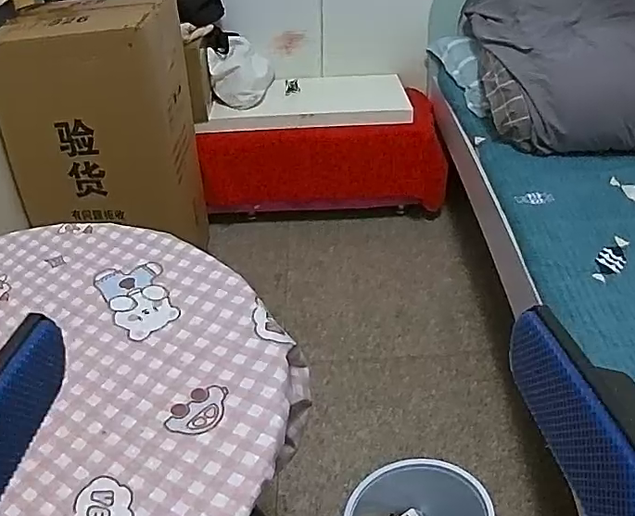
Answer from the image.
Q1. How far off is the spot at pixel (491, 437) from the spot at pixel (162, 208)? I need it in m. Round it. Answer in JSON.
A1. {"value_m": 1.0}

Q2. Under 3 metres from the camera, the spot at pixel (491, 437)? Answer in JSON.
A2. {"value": true}

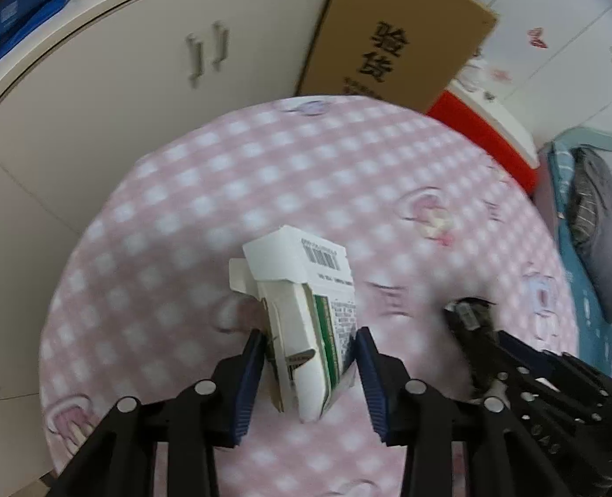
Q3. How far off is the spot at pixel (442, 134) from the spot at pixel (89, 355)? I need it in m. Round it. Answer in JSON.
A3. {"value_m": 0.4}

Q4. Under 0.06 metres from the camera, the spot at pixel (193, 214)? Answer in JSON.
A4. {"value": false}

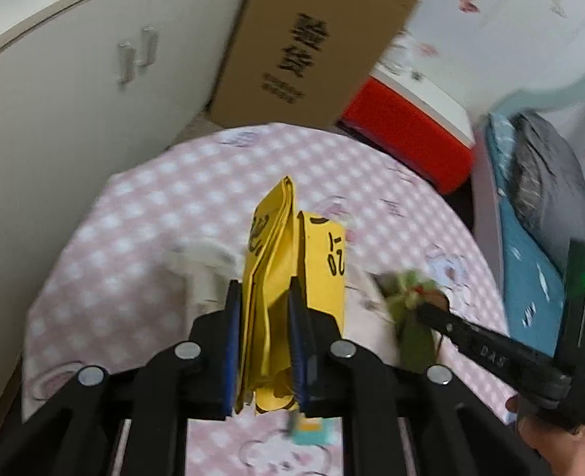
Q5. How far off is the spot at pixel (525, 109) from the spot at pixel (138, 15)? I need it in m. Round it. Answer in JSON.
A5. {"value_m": 1.8}

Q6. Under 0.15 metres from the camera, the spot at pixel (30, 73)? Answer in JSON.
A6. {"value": false}

